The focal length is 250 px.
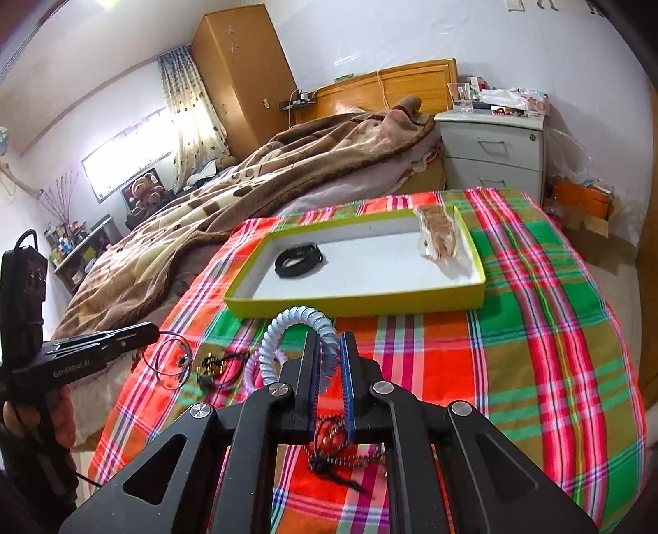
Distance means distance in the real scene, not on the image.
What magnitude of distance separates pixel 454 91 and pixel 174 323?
1040mm

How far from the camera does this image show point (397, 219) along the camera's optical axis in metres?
0.33

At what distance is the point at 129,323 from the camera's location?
0.47 meters

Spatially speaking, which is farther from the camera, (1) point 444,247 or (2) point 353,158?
(2) point 353,158

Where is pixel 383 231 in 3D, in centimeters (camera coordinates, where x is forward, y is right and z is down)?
(33.9, 7.6, -6.0)

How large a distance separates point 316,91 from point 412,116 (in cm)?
115.4

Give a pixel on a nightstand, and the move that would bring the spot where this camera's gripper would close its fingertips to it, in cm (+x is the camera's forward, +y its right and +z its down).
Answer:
(494,152), offset (51.0, 55.9, -45.1)

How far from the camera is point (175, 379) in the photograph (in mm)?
243

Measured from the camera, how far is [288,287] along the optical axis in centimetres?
31.2

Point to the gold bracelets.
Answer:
(439, 239)

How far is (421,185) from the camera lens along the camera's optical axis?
830 millimetres

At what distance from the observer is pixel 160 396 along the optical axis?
227mm

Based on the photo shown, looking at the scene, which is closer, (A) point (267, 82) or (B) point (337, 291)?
(B) point (337, 291)

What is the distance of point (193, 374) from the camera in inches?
9.61

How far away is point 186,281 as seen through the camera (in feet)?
1.83

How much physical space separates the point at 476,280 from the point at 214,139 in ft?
9.12

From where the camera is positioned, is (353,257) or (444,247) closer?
(444,247)

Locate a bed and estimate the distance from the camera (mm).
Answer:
(230,193), 905 mm

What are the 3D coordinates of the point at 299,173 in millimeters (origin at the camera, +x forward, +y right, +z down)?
(680, -80, -294)

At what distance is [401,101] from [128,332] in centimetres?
111.6
